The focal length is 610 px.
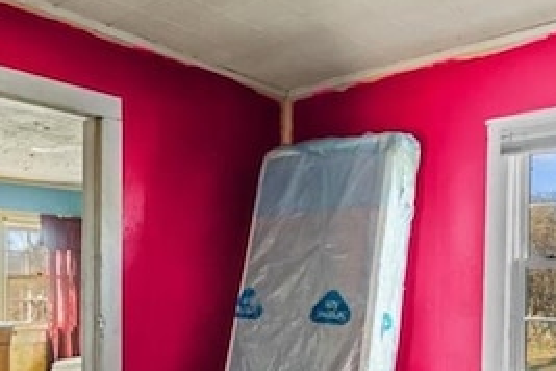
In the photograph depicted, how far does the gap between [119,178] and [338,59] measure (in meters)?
1.49

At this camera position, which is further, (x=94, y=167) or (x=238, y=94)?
(x=238, y=94)

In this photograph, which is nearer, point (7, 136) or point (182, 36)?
point (182, 36)

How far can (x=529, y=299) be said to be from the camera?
3.24 meters

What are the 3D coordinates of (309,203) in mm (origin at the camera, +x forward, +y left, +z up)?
(3548, -179, -118)

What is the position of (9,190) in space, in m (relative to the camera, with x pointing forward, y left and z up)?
(6.39, 2.83, -0.08)

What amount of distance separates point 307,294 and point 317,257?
22cm

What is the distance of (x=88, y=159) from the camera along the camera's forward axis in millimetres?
3359

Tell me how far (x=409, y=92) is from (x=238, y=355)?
1.88 m

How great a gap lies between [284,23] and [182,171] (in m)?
1.06

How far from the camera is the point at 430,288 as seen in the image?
11.6 ft

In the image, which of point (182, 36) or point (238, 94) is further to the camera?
point (238, 94)

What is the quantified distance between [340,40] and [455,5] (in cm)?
67

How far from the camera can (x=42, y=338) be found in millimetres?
6049

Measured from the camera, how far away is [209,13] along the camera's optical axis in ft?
10.5

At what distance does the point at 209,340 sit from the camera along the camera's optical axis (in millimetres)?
3804

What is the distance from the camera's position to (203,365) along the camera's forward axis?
12.2 feet

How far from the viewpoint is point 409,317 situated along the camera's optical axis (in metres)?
3.58

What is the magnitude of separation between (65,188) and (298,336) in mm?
4370

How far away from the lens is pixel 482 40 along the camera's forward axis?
349 cm

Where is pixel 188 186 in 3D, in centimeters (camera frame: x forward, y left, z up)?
(378, 56, -2)
